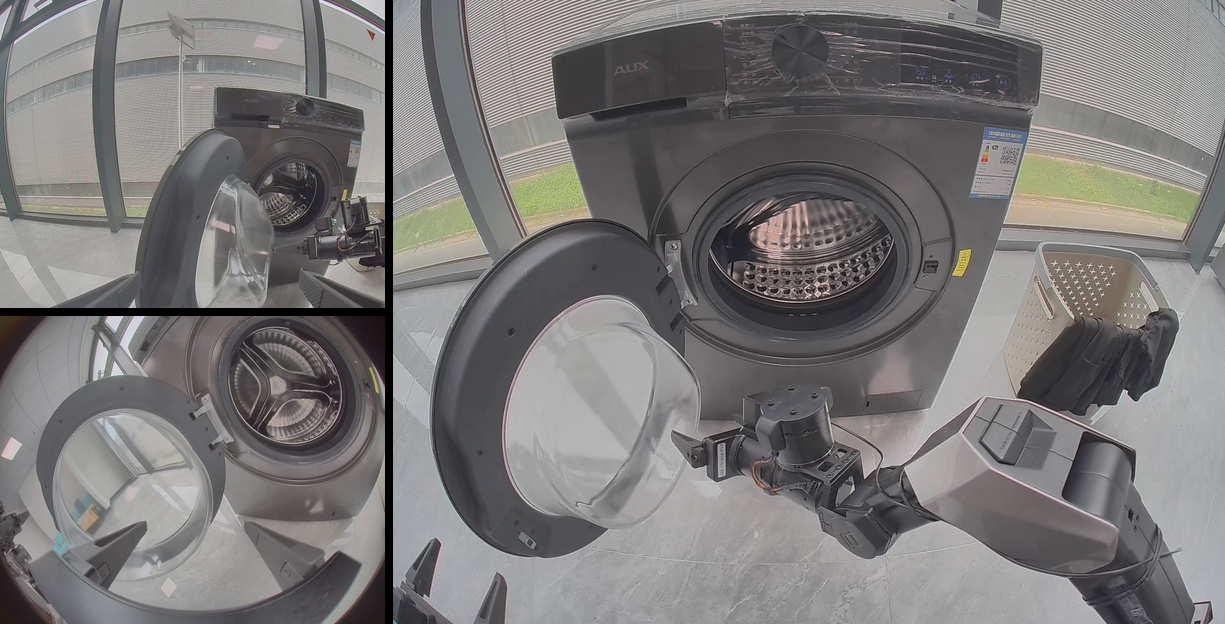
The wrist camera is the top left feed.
The spot at pixel x=163, y=145 sits 120.3cm from the camera.
Relative to the camera, the spot at pixel x=285, y=158 sits at a depth of 50.3cm.
Seen from the camera, the spot at pixel x=134, y=160 lies at a depth of 123.4cm.
